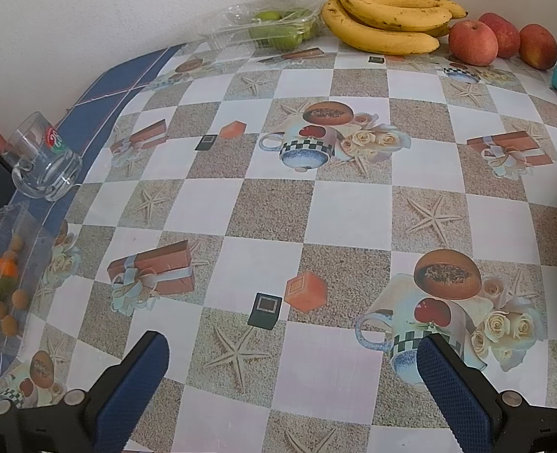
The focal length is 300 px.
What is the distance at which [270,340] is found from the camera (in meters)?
0.20

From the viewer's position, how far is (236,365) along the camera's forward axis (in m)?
0.19

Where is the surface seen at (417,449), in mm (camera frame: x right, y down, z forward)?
(87, 140, 135)

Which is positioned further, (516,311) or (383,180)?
(383,180)

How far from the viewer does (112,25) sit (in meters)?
0.50

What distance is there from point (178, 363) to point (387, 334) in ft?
0.50

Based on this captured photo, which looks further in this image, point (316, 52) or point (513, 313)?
point (316, 52)

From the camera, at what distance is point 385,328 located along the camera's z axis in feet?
0.60

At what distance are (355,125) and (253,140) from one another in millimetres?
106

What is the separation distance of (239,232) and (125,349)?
14.1cm

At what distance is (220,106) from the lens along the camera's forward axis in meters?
0.35

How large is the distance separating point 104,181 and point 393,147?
0.34 metres

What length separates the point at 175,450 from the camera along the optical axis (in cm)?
16.5

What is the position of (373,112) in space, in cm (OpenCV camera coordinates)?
(9.9, -12.2, 29.2)

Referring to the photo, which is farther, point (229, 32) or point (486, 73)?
point (229, 32)

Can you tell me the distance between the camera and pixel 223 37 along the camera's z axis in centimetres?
40.2

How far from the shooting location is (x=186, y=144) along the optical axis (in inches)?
12.94

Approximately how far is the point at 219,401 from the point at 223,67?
1.418 feet

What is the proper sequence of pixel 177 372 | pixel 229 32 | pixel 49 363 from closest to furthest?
pixel 177 372 < pixel 49 363 < pixel 229 32

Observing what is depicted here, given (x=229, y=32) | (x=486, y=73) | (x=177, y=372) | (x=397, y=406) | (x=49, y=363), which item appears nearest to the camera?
(x=397, y=406)

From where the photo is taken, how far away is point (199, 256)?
24.5 cm

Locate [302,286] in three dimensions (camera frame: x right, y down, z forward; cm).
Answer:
(1.7, 4.3, 21.2)

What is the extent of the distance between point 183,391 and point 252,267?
0.11 metres
